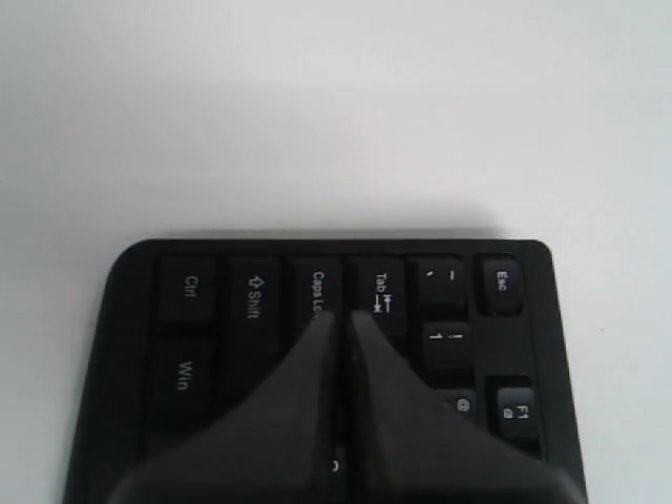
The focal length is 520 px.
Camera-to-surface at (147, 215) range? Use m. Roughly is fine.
0.17 metres

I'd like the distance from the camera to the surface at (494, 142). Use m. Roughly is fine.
0.20 metres

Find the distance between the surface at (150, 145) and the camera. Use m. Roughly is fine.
0.18 metres

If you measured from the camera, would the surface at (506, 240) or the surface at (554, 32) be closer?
the surface at (506, 240)

